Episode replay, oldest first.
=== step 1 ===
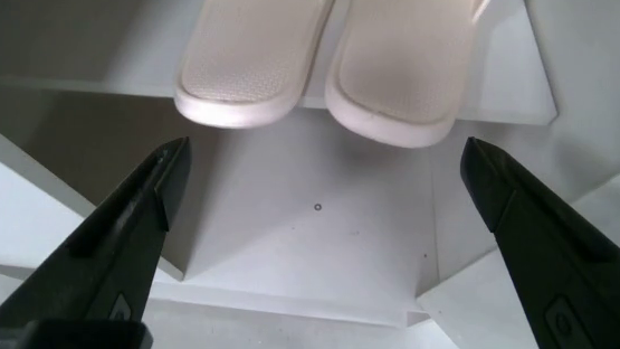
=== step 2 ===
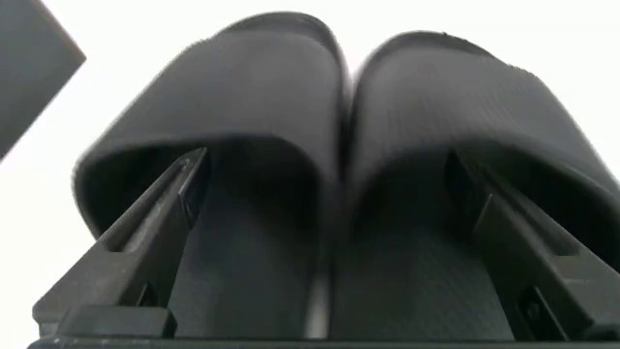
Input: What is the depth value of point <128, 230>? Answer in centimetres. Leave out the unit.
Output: 8.2
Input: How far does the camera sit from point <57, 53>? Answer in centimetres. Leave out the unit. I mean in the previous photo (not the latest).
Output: 21.8
